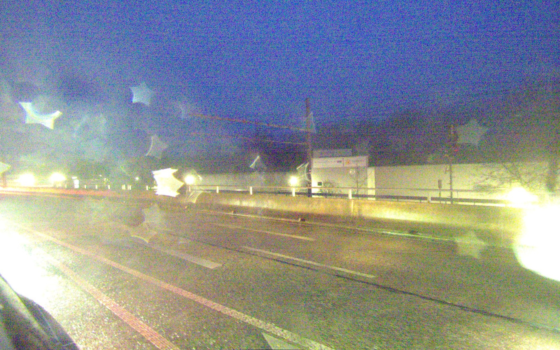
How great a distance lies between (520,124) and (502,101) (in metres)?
2.50

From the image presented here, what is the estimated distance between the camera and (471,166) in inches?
1605

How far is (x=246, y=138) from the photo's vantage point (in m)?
22.9

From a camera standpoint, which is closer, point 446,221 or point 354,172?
point 446,221

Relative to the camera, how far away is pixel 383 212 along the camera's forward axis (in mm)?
8011

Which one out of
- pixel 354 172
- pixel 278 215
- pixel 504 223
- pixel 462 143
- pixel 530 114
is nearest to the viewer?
pixel 504 223

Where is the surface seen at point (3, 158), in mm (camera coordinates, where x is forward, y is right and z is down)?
(42976, -40129, -2210)

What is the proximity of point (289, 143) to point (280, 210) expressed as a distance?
17.4m

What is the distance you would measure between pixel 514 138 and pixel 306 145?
17.6 metres

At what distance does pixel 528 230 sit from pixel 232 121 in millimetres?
18979

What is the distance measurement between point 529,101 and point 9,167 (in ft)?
208

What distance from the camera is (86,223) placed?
1023 cm

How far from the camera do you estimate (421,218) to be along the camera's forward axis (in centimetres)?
733

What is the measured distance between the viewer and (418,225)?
24.1ft

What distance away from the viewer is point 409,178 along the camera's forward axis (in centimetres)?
4198

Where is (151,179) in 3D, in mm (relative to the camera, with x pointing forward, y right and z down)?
(67754, -28988, 1258)

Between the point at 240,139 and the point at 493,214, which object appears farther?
the point at 240,139

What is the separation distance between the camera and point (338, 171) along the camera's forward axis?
50.2 m

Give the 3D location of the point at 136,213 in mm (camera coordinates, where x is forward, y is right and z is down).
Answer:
(13052, -6257, 1731)

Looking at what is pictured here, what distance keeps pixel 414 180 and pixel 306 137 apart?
2111 centimetres

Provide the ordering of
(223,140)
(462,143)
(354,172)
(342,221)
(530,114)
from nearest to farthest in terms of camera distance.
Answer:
1. (342,221)
2. (462,143)
3. (223,140)
4. (530,114)
5. (354,172)

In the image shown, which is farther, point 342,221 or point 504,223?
point 342,221

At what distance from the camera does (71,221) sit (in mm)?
10808
